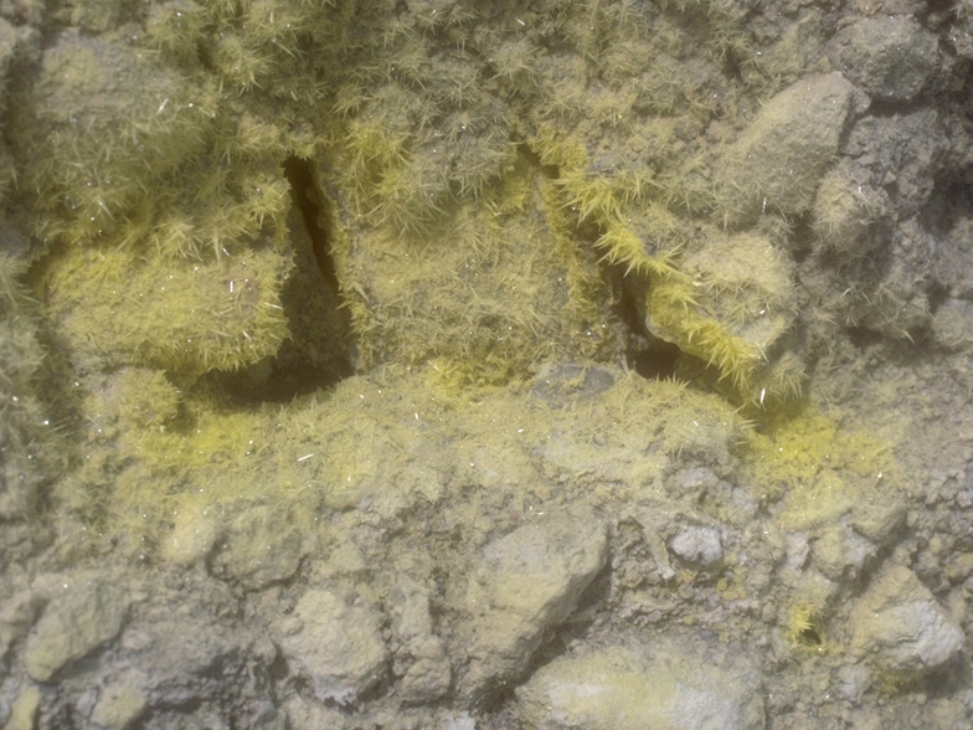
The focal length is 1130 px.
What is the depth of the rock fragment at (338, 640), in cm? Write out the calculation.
Edges: (298, 601), (378, 682)
Real size: about 4.0 cm
Size in the image = sqrt((378 - 298)^2 + (682 - 601)^2) = 114 px
Distance from the camera = focal length * real size / size in the image = 1130 * 4.0 / 114 = 39.6 cm
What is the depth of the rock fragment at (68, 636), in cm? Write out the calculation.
Edges: (27, 674), (115, 587)
Real size: about 4.1 cm
Size in the image = sqrt((115 - 27)^2 + (674 - 587)^2) = 124 px
Distance from the camera = focal length * real size / size in the image = 1130 * 4.1 / 124 = 37.4 cm
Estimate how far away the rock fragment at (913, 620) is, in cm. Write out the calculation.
Edges: (875, 578), (948, 662)
Real size: about 4.4 cm
Size in the image = sqrt((948 - 875)^2 + (662 - 578)^2) = 111 px
Distance from the camera = focal length * real size / size in the image = 1130 * 4.4 / 111 = 44.8 cm
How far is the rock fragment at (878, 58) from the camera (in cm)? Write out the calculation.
Edges: (829, 58), (942, 58)
Real size: about 4.3 cm
Size in the image = 942 - 829 = 113 px
Distance from the camera = focal length * real size / size in the image = 1130 * 4.3 / 113 = 43.0 cm
